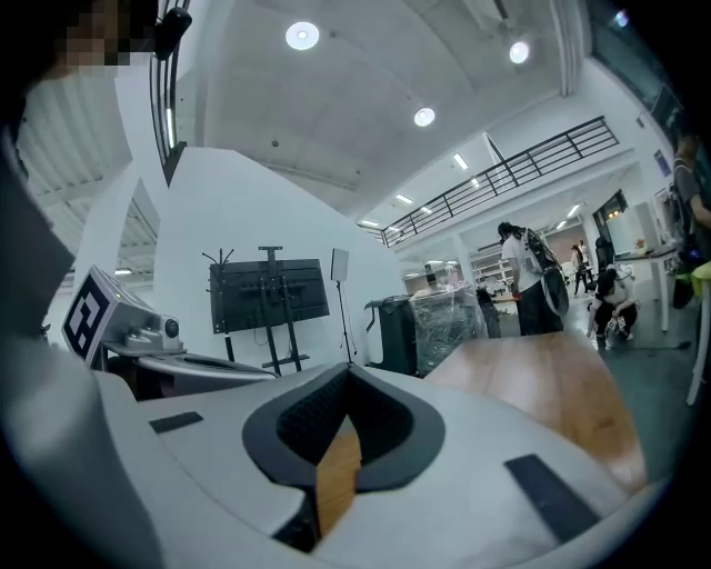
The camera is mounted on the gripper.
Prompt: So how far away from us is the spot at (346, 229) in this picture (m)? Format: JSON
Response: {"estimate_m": 2.779}

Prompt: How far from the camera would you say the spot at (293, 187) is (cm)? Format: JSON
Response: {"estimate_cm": 232.5}

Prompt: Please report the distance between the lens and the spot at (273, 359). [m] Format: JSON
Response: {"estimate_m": 1.367}

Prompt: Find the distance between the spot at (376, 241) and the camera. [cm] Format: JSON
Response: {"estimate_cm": 320.1}

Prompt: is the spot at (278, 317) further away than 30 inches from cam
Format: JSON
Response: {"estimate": true}

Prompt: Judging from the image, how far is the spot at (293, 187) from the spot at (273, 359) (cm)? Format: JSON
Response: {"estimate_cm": 238.9}

